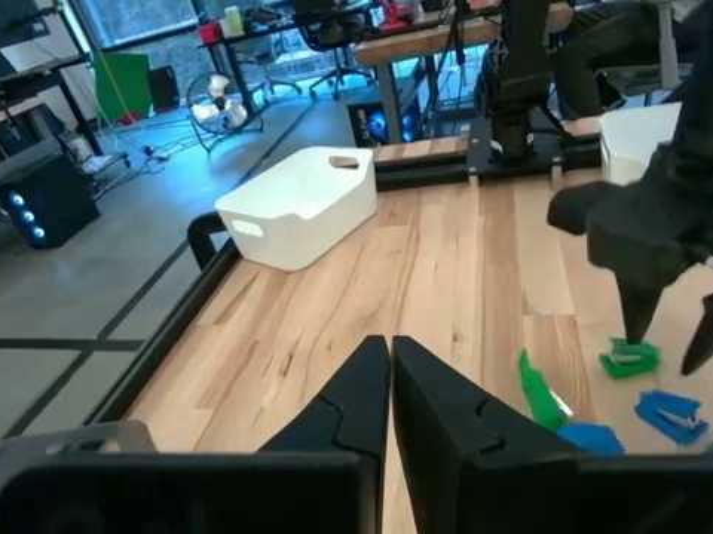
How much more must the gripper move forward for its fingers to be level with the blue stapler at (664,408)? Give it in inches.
6.4 inches
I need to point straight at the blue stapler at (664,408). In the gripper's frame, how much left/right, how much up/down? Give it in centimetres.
Right by 19.4 centimetres, down by 13.2 centimetres
